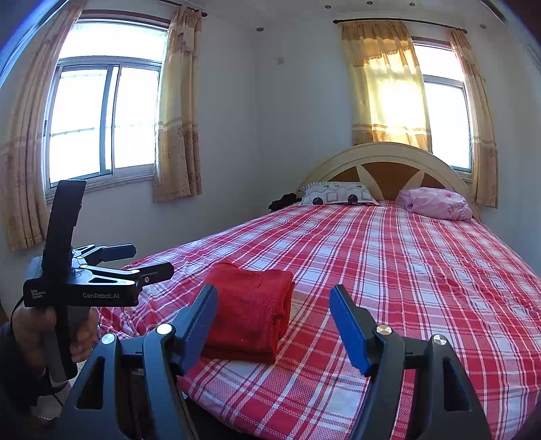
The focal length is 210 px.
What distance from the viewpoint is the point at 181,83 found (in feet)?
4.059

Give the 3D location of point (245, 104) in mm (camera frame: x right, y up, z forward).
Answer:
(-314, 1458, 2032)

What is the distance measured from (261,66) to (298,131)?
108.6 centimetres

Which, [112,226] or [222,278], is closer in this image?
[222,278]

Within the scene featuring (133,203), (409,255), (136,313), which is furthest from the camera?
(133,203)

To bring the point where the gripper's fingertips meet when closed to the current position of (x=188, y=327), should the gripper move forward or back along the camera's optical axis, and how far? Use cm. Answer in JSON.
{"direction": "back", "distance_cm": 4.7}

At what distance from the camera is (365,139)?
5.535 ft

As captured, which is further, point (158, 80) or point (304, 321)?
point (158, 80)

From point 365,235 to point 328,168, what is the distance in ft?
4.181

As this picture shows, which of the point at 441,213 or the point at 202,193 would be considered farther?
the point at 202,193

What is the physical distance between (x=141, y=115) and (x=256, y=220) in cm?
129.1

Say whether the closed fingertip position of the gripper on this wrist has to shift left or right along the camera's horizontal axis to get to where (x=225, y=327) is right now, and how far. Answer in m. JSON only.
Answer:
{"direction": "left", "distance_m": 0.081}

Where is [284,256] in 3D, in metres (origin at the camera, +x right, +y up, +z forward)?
(0.038, -0.079, 0.685)

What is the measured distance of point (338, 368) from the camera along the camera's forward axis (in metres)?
0.256

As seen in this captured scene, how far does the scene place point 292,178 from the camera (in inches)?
87.95

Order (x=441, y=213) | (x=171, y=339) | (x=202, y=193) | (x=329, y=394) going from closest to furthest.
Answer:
(x=171, y=339)
(x=329, y=394)
(x=441, y=213)
(x=202, y=193)

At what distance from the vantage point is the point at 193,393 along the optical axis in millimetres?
229

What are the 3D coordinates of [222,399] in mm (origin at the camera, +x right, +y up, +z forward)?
(-70, -233, 215)

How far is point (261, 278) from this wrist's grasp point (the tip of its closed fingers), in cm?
34.0

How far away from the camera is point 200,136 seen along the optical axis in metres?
1.629

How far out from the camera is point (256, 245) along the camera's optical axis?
78.3 cm

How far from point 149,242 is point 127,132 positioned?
34.62 inches

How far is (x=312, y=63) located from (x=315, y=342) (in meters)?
2.520

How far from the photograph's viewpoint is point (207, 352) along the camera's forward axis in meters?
0.287

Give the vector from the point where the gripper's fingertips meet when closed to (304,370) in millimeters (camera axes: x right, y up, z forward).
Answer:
(45, -170, 132)

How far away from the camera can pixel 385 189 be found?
169.1cm

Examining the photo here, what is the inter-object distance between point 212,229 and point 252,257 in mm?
1316
